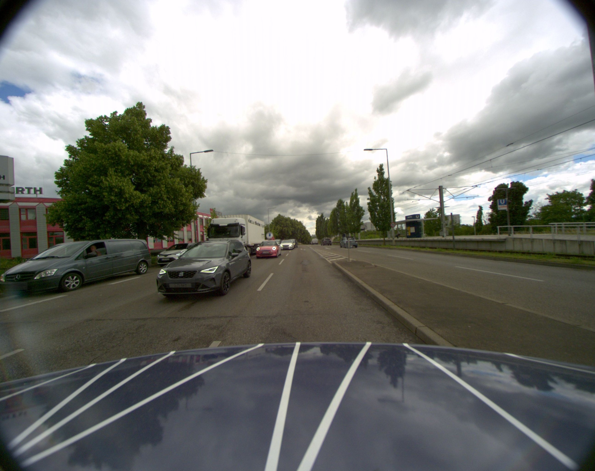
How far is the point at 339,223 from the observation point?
4688cm

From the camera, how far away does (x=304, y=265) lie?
41.0 feet

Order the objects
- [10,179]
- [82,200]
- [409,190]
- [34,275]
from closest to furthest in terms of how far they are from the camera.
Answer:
[34,275] → [82,200] → [10,179] → [409,190]

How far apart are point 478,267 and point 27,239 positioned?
43486 millimetres

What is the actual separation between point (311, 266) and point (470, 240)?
17130 mm

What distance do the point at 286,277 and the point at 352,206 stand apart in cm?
3038

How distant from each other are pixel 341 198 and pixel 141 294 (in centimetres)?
4446

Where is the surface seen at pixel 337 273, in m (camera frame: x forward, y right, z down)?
(9.21, 1.69, 1.55)

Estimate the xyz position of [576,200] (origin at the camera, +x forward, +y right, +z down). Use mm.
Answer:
(51863, 68897, -9189)

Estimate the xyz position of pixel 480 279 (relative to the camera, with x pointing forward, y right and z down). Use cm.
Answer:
(730, 636, 145)

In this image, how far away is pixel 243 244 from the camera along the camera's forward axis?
1629 cm

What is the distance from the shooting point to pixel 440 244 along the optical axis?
78.5 feet

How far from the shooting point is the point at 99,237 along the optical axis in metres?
13.3

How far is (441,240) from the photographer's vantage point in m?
23.0

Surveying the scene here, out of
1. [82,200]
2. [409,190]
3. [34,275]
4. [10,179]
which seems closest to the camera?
[34,275]

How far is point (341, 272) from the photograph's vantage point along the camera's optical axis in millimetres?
8782

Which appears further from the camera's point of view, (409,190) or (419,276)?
(409,190)

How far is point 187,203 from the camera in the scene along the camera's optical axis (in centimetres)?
1615

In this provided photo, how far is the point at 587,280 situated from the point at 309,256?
1404cm

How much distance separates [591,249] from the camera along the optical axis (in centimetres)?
1205

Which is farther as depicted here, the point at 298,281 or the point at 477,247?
the point at 477,247

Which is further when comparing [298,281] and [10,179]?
[10,179]

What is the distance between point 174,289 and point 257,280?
11.8 ft
